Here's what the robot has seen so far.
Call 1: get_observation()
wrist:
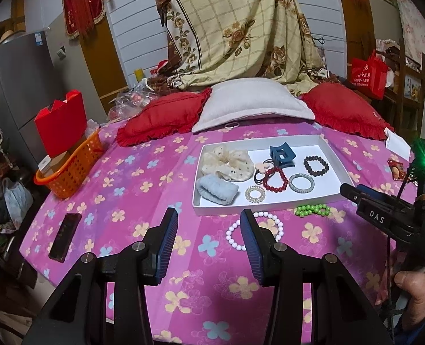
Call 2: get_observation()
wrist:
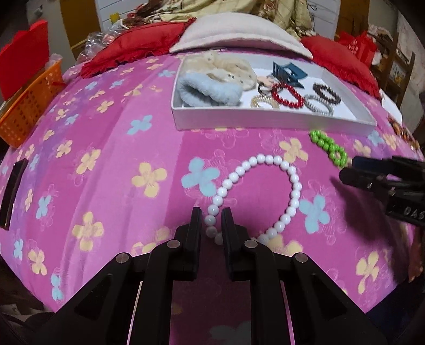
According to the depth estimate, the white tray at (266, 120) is 0.181 metres from the camera.
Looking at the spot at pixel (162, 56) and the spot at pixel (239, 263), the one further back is the spot at pixel (162, 56).
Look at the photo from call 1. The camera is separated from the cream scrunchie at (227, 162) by 0.412 metres.
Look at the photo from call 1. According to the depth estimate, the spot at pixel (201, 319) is 0.195 metres from the camera.
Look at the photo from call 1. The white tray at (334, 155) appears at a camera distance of 0.360 metres.
